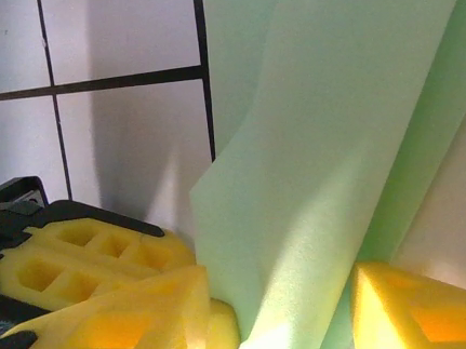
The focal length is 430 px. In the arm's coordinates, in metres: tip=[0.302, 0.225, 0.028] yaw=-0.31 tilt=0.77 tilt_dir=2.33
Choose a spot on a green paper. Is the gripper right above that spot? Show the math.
Green paper: pixel (285, 200)
Where the gripper would land: (282, 283)
Error right in the picture: about -0.004 m
Error up in the picture: about 0.016 m
Picture right, in the arm's axes = (cos(yaw), sin(yaw)) = (cos(-0.31), sin(-0.31)) = (0.952, -0.305)
Picture up, in the arm's axes = (-sin(yaw), cos(yaw)) = (0.305, 0.952)
Move = error right * picture right + error up * picture up = -0.004 * (0.952, -0.305) + 0.016 * (0.305, 0.952) = (0.001, 0.016) m
Target = tip + move = (0.302, 0.225) + (0.001, 0.016) = (0.303, 0.241) m
Length of the move = sqrt(0.001^2 + 0.016^2) = 0.016 m
Lined up (within 0.02 m)? 0.016 < 0.02, so yes
